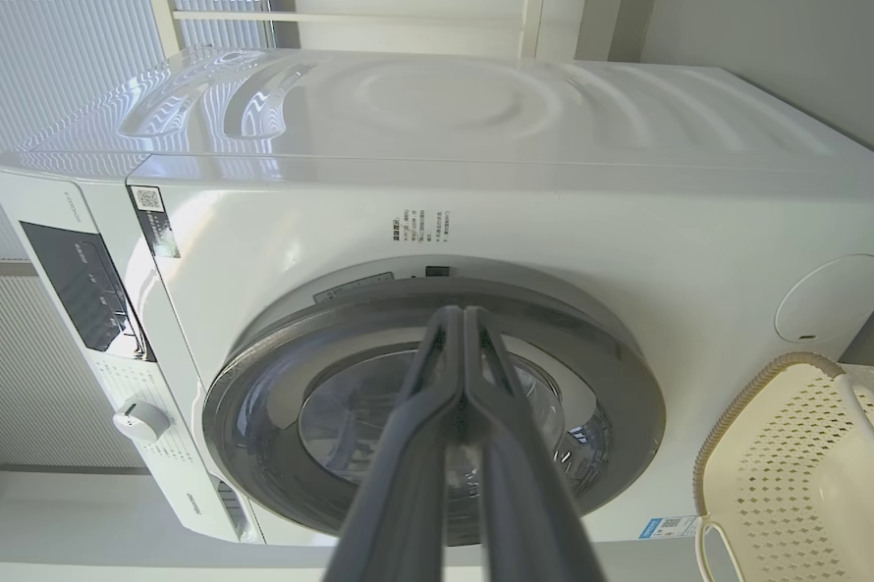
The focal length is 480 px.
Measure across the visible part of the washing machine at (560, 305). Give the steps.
True span ≈ 72.8 cm
Edges: (50, 290), (868, 315)
Span in pixels = √((868 − 50)² + (315 − 290)²) = 818 px
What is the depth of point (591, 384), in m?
0.414
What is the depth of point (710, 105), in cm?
51.6
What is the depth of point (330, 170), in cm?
36.6
